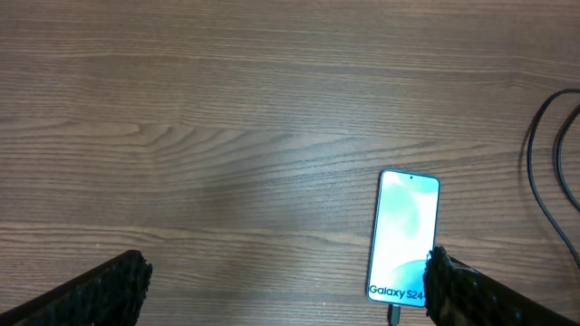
true width of the phone: 7cm.
length estimate for the phone: 16cm.
